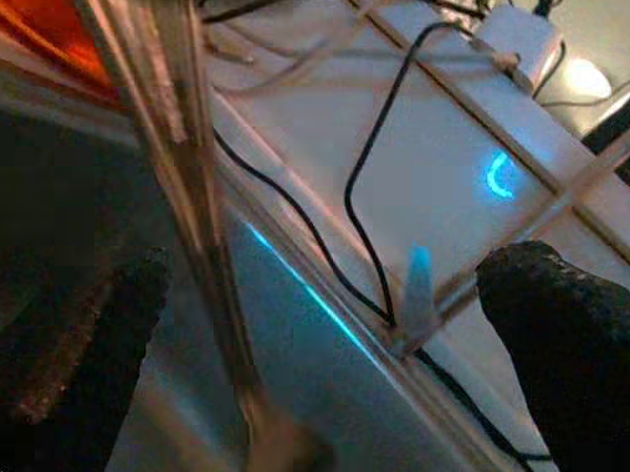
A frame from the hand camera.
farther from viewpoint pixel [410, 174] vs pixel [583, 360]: pixel [410, 174]
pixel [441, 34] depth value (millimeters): 455
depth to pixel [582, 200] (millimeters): 435
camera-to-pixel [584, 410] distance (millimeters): 74
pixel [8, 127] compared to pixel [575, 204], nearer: pixel [8, 127]
